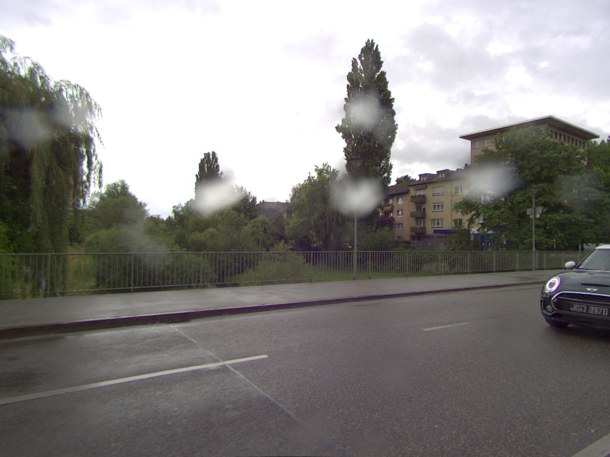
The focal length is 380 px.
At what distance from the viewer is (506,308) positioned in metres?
8.28

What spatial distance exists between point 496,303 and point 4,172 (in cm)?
1560

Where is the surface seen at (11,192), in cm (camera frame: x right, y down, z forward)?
(-1023, -120, 1268)

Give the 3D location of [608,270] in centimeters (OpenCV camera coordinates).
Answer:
(481, 65, 616)

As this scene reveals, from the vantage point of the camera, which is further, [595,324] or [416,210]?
[416,210]

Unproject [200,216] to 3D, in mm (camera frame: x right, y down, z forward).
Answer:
(-20012, -2203, 70934)

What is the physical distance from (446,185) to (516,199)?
26.8 m

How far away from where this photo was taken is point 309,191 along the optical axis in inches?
2520

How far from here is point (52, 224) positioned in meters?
14.4

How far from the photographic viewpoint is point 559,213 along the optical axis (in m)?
36.4

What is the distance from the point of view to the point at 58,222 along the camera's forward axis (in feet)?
43.2

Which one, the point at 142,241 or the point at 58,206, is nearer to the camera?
the point at 58,206

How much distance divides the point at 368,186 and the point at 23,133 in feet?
177

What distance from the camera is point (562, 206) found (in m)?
38.7

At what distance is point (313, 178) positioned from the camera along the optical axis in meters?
70.0

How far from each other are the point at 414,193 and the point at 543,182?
1355 inches

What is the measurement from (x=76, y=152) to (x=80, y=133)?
2114 millimetres

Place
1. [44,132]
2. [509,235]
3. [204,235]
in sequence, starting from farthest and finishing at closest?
[204,235] → [509,235] → [44,132]

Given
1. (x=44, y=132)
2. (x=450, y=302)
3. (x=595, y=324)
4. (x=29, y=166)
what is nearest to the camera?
(x=595, y=324)

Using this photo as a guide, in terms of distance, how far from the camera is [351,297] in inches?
387

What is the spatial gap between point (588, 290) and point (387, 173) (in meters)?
59.2

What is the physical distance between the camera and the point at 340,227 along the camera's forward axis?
62.7 meters

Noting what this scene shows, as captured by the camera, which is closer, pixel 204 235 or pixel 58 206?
pixel 58 206
